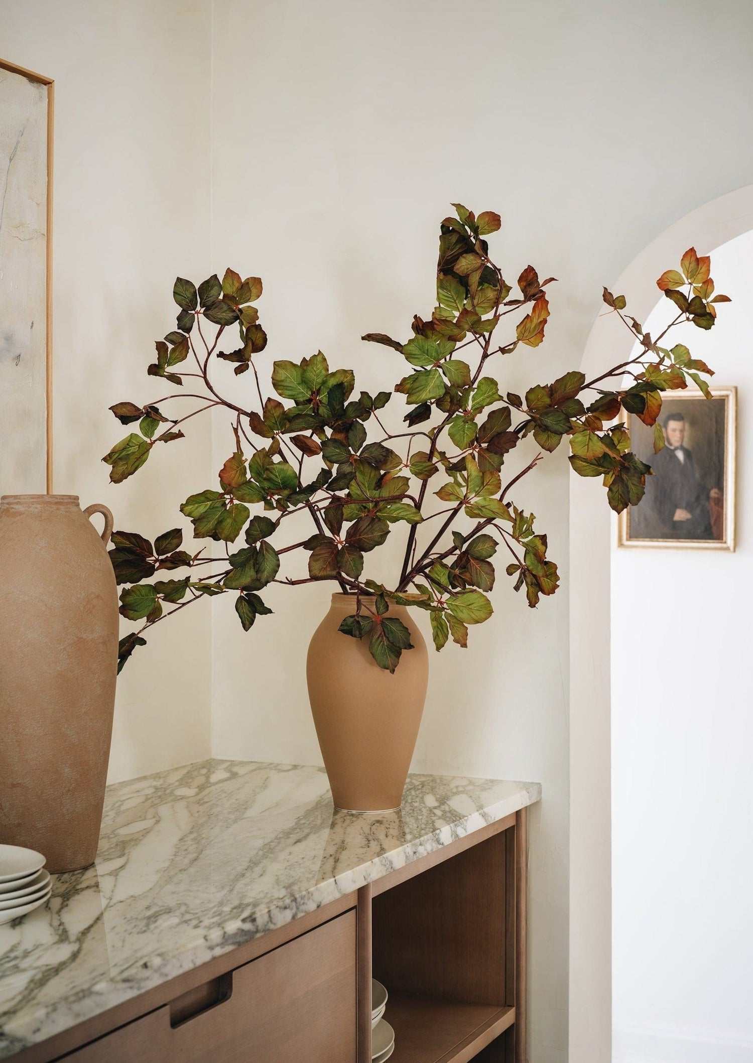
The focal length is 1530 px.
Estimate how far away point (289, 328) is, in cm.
293.7
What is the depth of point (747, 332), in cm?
400.9
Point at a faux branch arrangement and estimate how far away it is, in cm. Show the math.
Pixel: (384, 472)
Edge pixels: (116, 532), (712, 323)
Size in the image = √((712 - 116)² + (532 - 323)²) = 632 px
True size ≈ 99.8 cm
Distance = focal length · true size / size in the image = 1530 · 99.8 / 632 = 241.6 cm
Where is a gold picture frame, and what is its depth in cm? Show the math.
Pixel: (709, 474)
Edge pixels: (666, 548), (713, 387)
Size in the image = √((713 - 666)² + (548 - 387)²) = 168 px
True size ≈ 44.5 cm
Distance = focal length · true size / size in the image = 1530 · 44.5 / 168 = 405.3 cm
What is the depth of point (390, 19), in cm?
285.6
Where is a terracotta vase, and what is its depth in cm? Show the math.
Pixel: (366, 711)
Edge pixels: (351, 594), (374, 811)
Size in the image = √((374 - 351)² + (811 - 594)²) = 218 px
True size ≈ 34.6 cm
Distance = focal length · true size / size in the image = 1530 · 34.6 / 218 = 242.8 cm
